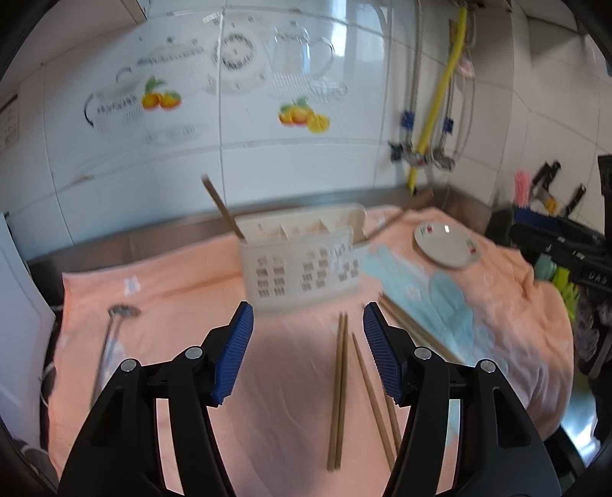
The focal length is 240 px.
Let me know the depth of the surface at (378,418).
Answer: 21.8 cm
Which of the surface at (320,351) and the surface at (456,295) is the camera farther from?
Answer: the surface at (456,295)
What is the distance between the camera and the surface at (239,152)?
Answer: 35.7 cm
Depth to the surface at (390,296), please.
Answer: 39.9 cm
Need depth of the surface at (491,124) from the camera.
Answer: 43.2 cm
